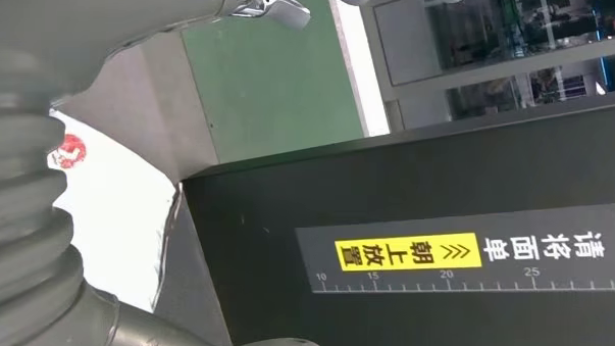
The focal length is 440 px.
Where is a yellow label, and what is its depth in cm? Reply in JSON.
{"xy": [432, 251], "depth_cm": 26.7}
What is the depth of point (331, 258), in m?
0.30
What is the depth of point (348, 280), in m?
0.29
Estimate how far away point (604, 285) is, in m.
0.23
